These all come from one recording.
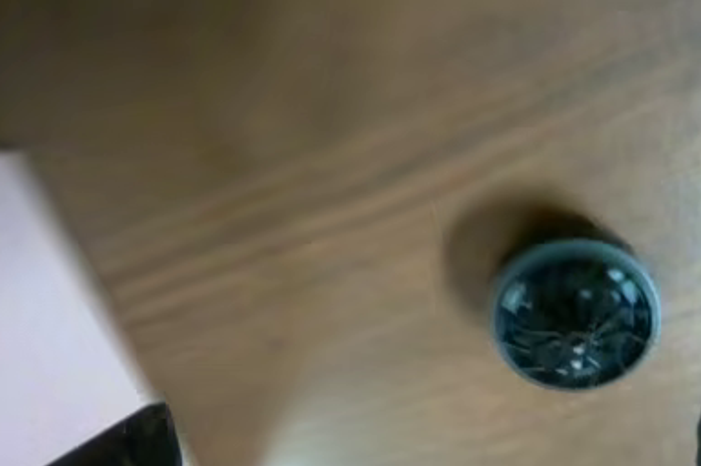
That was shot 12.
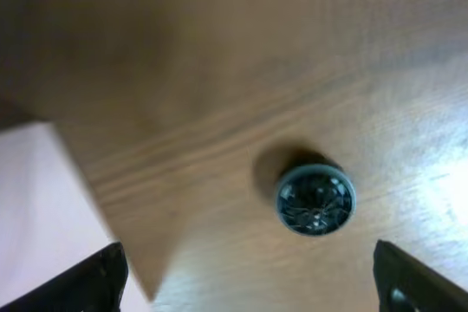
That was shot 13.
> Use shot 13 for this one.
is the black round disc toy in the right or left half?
Right
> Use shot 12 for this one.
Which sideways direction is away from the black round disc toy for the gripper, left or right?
Left
